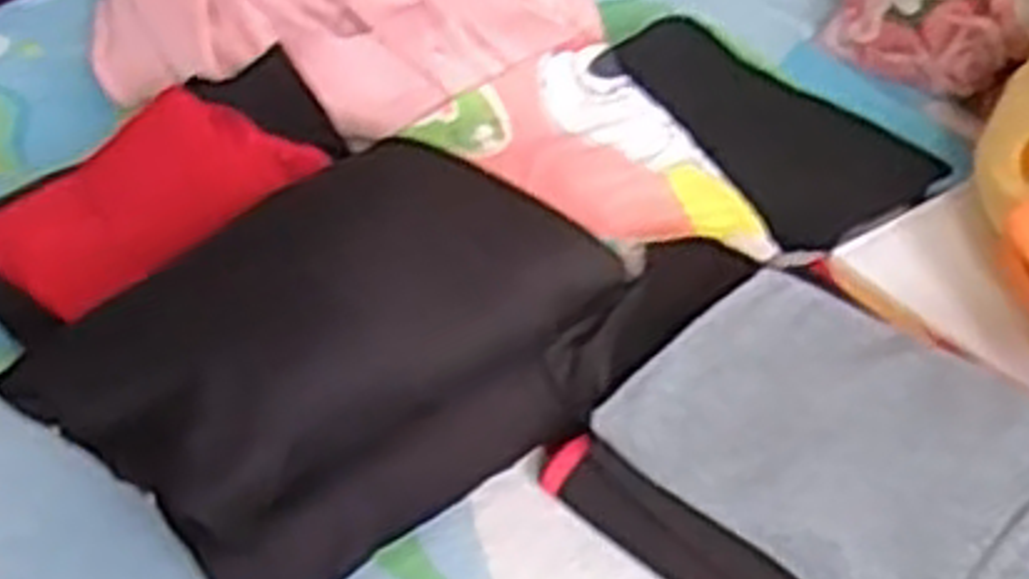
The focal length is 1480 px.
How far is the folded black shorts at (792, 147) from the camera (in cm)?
108.8
